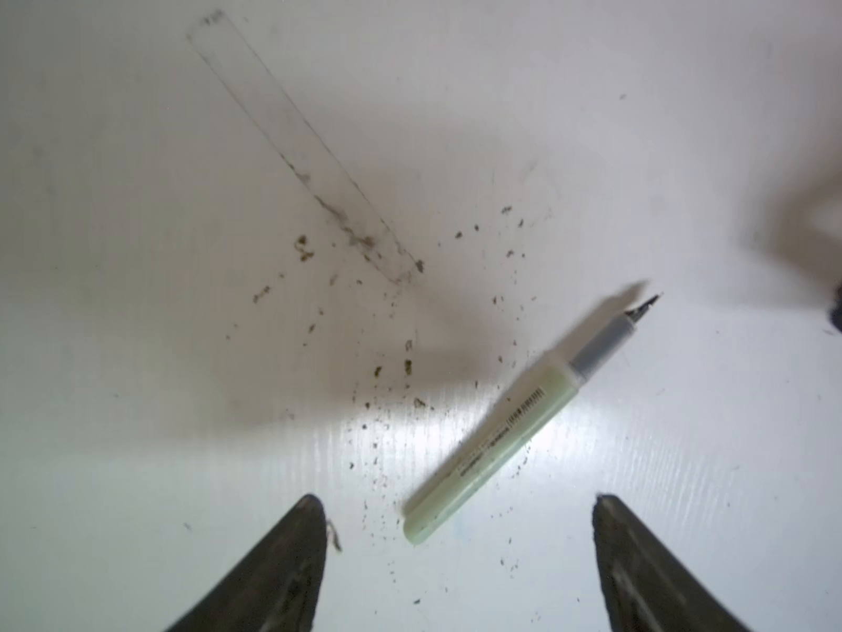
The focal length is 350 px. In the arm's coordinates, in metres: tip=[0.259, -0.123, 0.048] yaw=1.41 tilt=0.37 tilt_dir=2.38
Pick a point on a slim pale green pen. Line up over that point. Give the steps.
Slim pale green pen: pixel (506, 433)
Where the gripper would land: (440, 444)
Gap right in the image ≈ 0.025 m
Gap up in the image ≈ 0.002 m
Image right, in the arm's axes = (cos(yaw), sin(yaw)) = (cos(1.41), sin(1.41)) = (0.160, 0.987)
Image up, in the arm's axes = (-sin(yaw), cos(yaw)) = (-0.987, 0.160)
Move = gap right × image right + gap up × image up = 0.025 × (0.160, 0.987) + 0.002 × (-0.987, 0.160) = (0.002, 0.025) m
Goal = tip + move = (0.259, -0.123) + (0.002, 0.025) = (0.261, -0.098) m
Distance to move = √(0.002² + 0.025²) = 0.025 m
Lined up to begin with (within 0.02 m)? 0.025 ≥ 0.02, so no
